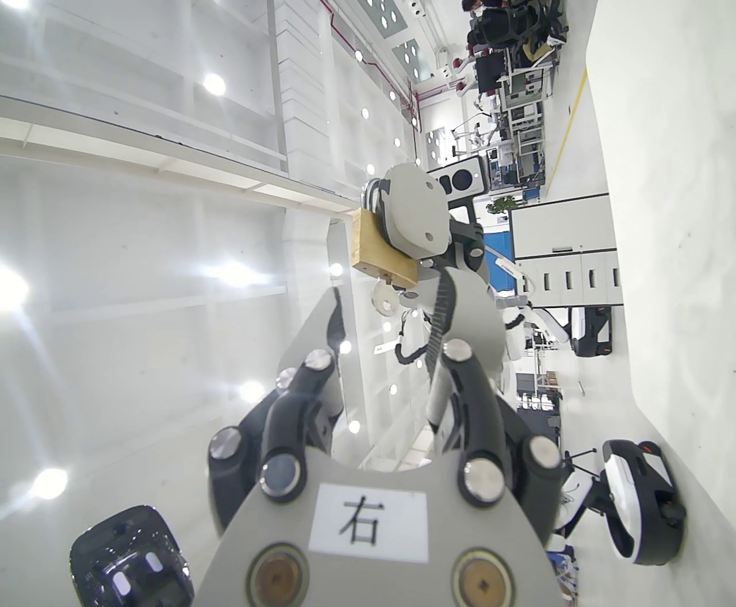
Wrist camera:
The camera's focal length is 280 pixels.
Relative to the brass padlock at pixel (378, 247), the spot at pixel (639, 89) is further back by thirteen centimetres.
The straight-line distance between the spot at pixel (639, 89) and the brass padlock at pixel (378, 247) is thirty-nine centimetres.
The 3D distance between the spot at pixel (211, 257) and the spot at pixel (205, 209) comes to fifty-six centimetres.
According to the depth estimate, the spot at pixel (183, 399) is two hundred eighty-nine centimetres from the camera.
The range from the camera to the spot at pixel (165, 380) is two hundred seventy-seven centimetres.
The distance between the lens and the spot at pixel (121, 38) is two hundred forty centimetres.
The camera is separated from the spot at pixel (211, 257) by three hundred sixteen centimetres.
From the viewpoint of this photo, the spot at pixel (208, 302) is three hundred thirteen centimetres away.
